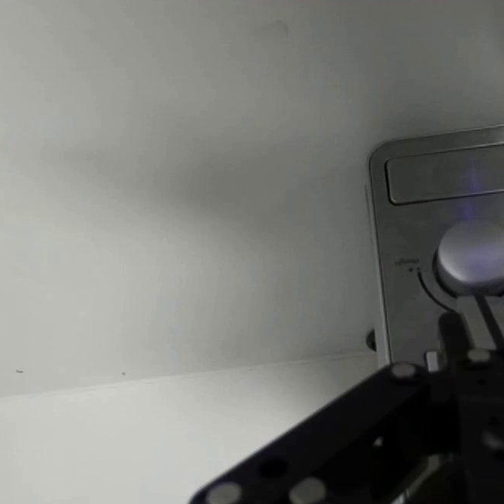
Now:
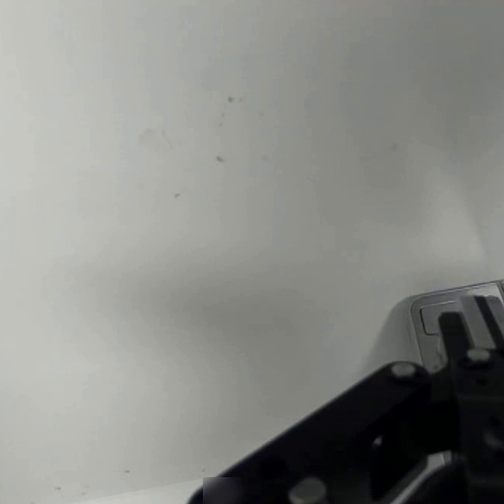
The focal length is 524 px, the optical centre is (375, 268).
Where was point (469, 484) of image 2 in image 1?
on the gripper
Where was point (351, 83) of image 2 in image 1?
out of view
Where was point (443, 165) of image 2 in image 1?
out of view
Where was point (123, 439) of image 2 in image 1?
out of view
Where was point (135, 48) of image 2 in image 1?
out of view
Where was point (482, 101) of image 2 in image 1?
out of view
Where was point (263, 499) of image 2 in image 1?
on the gripper
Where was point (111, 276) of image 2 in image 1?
out of view
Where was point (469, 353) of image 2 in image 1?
on the gripper
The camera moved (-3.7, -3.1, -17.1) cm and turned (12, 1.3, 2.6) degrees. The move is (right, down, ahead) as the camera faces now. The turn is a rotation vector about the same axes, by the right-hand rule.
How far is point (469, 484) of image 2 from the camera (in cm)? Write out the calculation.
Match in image 1: it moves with the camera, so can't triangulate
Depth ≈ 8.1 cm
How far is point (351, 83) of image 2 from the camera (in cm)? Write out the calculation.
Match in image 1: out of view, so can't triangulate
Depth ≈ 29.5 cm
